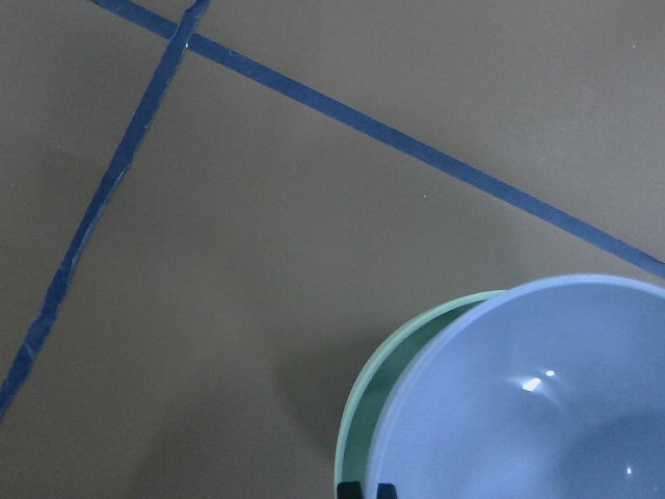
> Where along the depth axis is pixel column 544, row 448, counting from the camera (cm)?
20.8
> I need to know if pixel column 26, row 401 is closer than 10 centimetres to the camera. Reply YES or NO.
NO
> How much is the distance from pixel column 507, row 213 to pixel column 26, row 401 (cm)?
27.5
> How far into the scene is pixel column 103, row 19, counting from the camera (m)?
0.248
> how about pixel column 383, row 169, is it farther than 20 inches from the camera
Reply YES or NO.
NO
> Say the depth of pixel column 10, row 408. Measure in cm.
24.1
